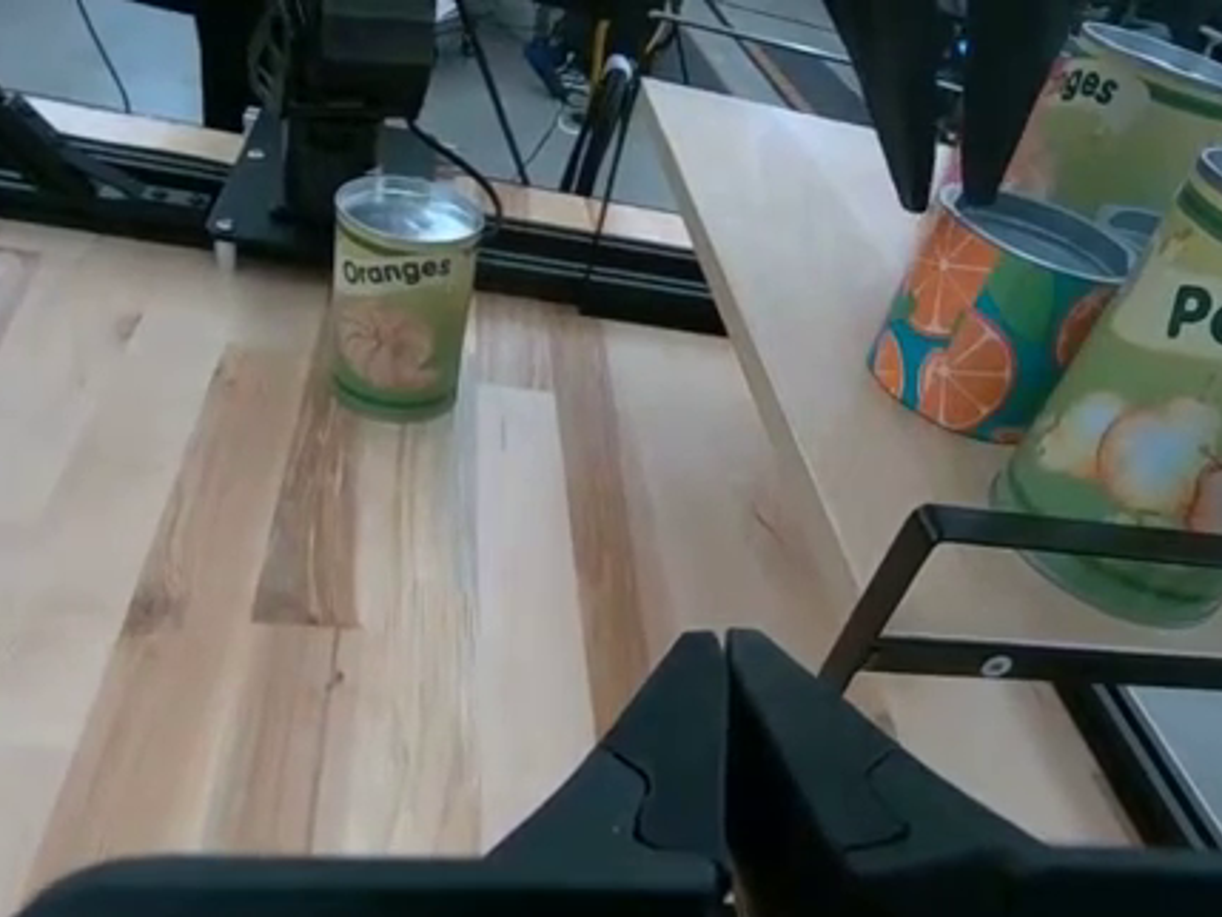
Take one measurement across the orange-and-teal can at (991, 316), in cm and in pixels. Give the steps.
True size ≈ 7.8 cm
Endpoints: (938, 424), (1047, 204)
Size in the image = sqrt((1047 - 938)^2 + (424 - 204)^2) = 246 px
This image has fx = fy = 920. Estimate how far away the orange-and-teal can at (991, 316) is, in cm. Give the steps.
Distance from the camera = focal length * true size / size in the image = 920 * 7.8 / 246 = 29.2 cm
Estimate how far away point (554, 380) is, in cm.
52.9
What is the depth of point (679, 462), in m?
0.498
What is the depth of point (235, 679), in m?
0.332
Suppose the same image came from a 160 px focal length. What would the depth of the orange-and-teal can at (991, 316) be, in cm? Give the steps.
Distance from the camera = focal length * true size / size in the image = 160 * 7.8 / 246 = 5.1 cm
